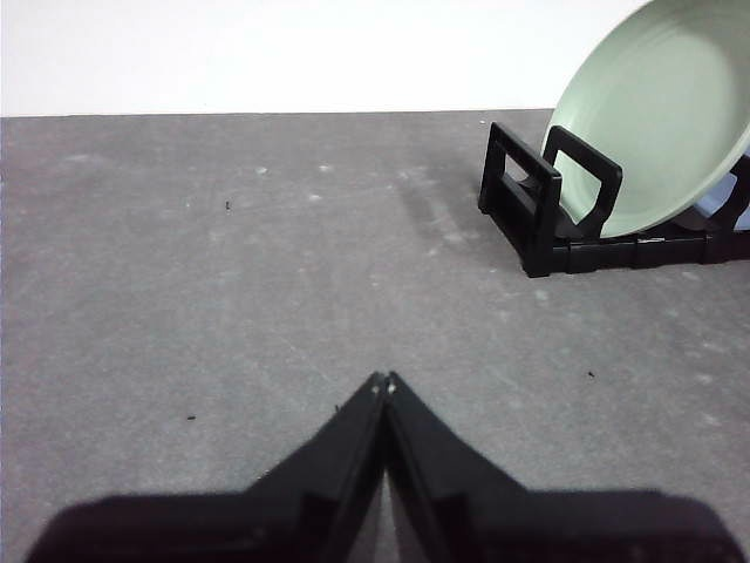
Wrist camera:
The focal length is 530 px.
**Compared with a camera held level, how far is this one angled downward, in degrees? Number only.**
34

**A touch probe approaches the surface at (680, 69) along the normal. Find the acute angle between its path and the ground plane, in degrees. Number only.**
23

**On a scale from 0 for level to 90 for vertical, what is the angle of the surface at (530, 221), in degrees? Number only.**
88

